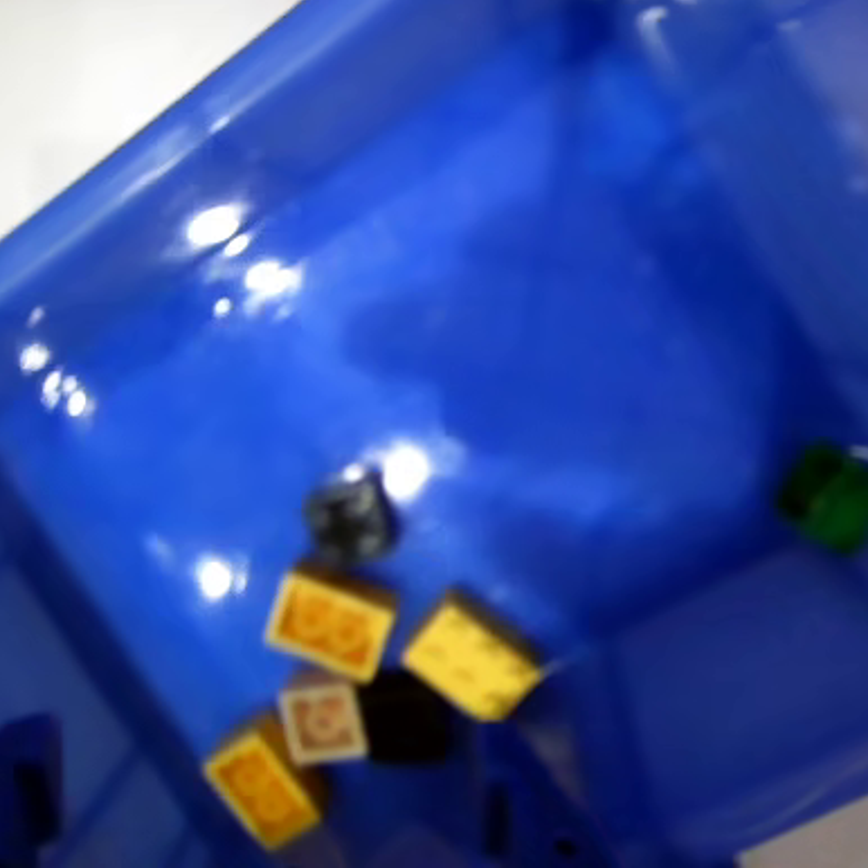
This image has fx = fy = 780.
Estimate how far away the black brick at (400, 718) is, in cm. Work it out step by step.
Physical size: about 2.2 cm
Edge pixels: (363, 718), (457, 718)
Size in the image = 457 - 363 = 94 px
Depth = focal length * physical size / size in the image = 780 * 2.2 / 94 = 18.3 cm
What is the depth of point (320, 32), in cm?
12.1
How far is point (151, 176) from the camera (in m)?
0.128
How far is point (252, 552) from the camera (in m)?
0.199
